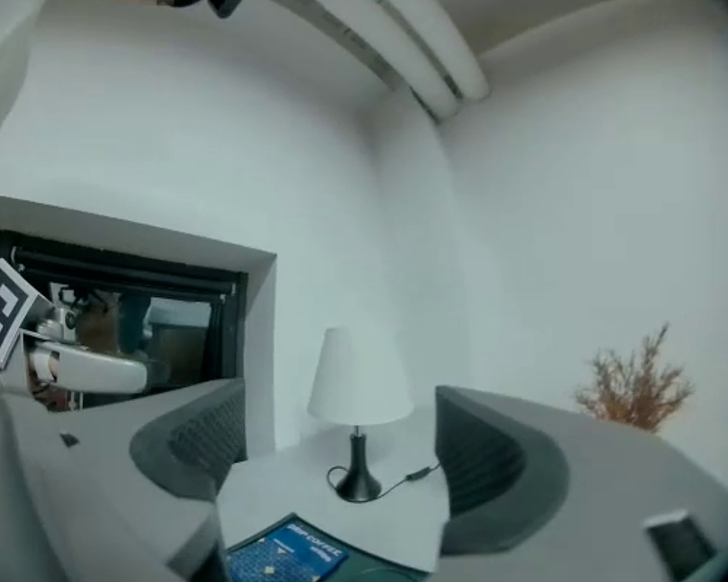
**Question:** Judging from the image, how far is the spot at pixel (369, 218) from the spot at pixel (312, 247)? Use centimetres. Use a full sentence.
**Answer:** The straight-line distance between the spot at pixel (369, 218) and the spot at pixel (312, 247) is 42.2 centimeters.

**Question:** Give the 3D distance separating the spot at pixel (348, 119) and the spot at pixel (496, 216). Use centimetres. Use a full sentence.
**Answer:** The 3D distance between the spot at pixel (348, 119) and the spot at pixel (496, 216) comes to 103.0 centimeters.

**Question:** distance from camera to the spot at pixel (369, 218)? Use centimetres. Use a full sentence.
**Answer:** Relative to the camera, the spot at pixel (369, 218) sits at a depth of 105.6 centimeters.

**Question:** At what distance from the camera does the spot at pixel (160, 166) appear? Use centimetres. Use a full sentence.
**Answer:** The picture puts the spot at pixel (160, 166) at a depth of 39.2 centimeters.

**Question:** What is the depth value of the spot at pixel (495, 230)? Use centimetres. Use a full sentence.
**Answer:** By my estimate, the spot at pixel (495, 230) is 93.1 centimeters from the camera.

